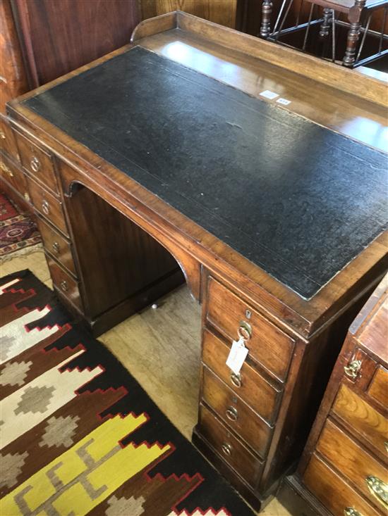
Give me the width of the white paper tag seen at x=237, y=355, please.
0.04 m
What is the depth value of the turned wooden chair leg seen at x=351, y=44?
2.23 m
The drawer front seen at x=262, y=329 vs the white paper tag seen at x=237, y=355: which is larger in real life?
The drawer front
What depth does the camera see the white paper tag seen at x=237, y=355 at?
1.75 m
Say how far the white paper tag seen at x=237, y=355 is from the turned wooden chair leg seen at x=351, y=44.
1.09 m
